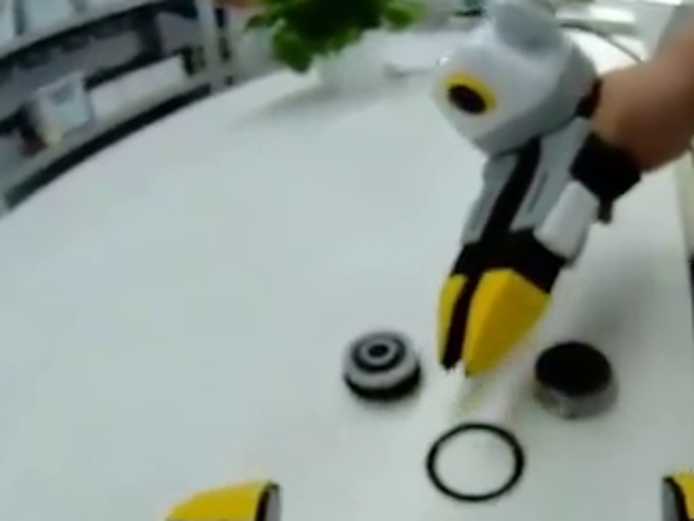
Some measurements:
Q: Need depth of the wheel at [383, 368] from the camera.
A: 9.2 inches
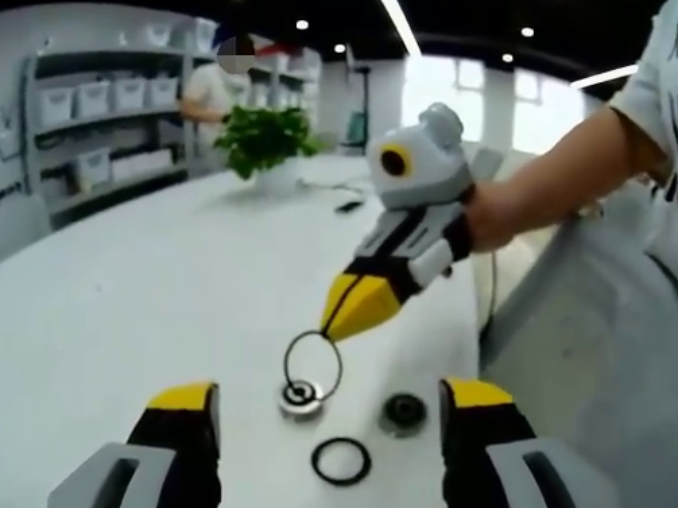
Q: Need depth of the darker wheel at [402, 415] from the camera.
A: 8.3 inches
